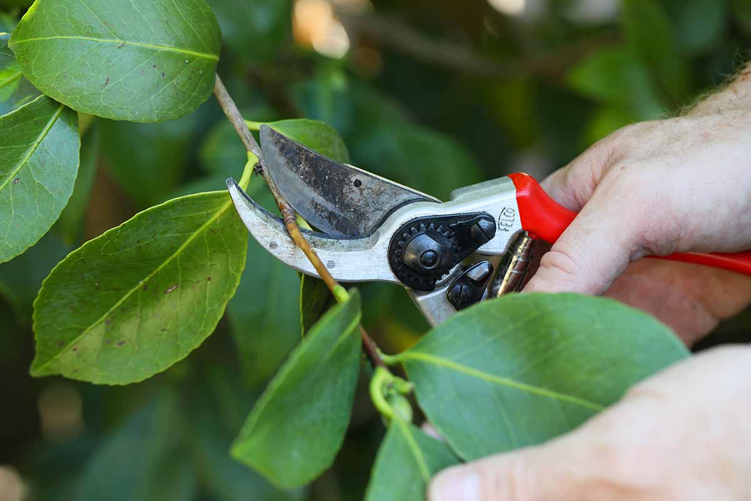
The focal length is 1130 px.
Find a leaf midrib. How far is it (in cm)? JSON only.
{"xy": [124, 42], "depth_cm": 34.3}
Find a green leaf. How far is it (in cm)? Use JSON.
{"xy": [532, 368], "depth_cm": 31.0}
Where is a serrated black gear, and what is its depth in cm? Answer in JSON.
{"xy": [448, 234], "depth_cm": 37.0}
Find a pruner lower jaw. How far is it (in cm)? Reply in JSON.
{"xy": [412, 245], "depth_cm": 36.3}
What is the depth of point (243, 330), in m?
0.454
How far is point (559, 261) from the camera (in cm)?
35.5
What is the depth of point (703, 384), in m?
0.288
